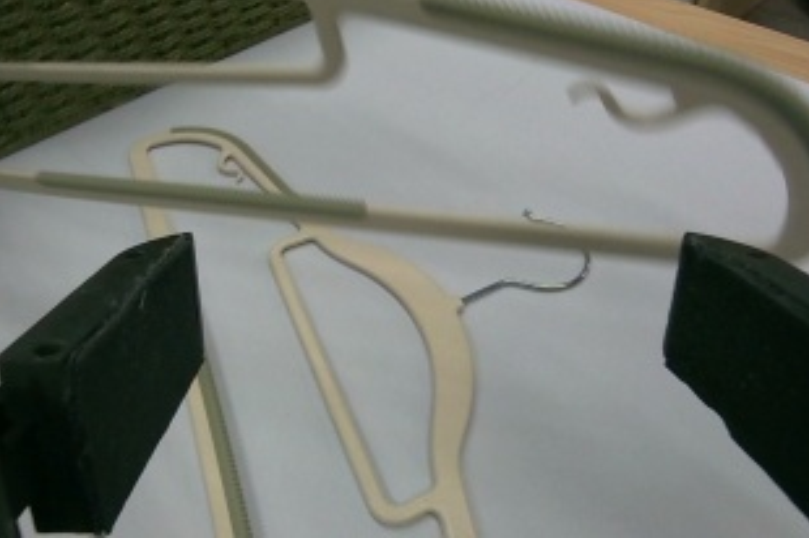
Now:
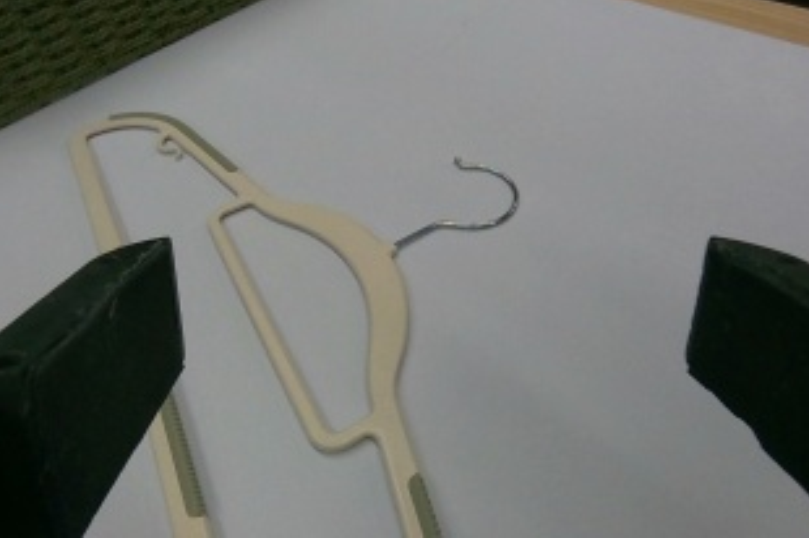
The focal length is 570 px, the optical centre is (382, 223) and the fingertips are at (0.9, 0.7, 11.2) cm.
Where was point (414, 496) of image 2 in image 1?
out of view
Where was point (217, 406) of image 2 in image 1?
[275, 460]
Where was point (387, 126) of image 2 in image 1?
[453, 168]
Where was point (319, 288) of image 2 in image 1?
[382, 340]
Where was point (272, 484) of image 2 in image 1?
out of view
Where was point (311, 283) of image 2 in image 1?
[374, 333]
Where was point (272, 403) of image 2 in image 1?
[331, 463]
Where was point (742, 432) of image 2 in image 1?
out of view
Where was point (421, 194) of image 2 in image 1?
[489, 247]
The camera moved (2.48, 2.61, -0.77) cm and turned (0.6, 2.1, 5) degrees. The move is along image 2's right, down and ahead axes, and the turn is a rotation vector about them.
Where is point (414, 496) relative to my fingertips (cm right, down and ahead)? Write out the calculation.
Same point in image 1: out of view, so can't triangulate
Estimated depth ≈ 19.8 cm
Right of the camera = (x - centre x) * depth / focal length = (414 - 382) * 19.8 / 570 = 1.1 cm
Down from the camera = (y - centre y) * depth / focal length = (496 - 223) * 19.8 / 570 = 9.5 cm
Offset = (right, down, depth) - fingertips = (1.1, 9.5, 19.8) - (0.9, 0.7, 11.2) = (0.2, 8.8, 8.6) cm
Would the fingertips close on that exact spot? no
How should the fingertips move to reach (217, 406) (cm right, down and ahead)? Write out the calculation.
Same point in image 1: (275, 460)
Lens distortion: small
Without the rotation = (275, 460) rotated by (-0.6, -2.1, -5) degrees = (274, 478)
Disparity in y = 478 - 406 = 72 px
Pixels from centre = 478 - 223 = 255 px
Depth = (focal length * move down - pixels from centre * move ahead) / disparity = (570 * 2.61 - 255 * (-0.77)) / 72 = (1487.7 - (-196.35)) / 72 = 1684.05 / 72 = 23.4 cm
Right of the camera = (x - centre x) * depth / focal length = (217 - 382) * 23.4 / 570 = -6.8 cm
Down from the camera = (y - centre y) * depth / focal length = (406 - 223) * 23.4 / 570 = 7.5 cm
Offset = (right, down, depth) - fingertips = (-6.8, 7.5, 23.4) - (0.9, 0.7, 11.2) = (-7.7, 6.8, 12.2) cm
Would the fingertips close on that exact spot? no
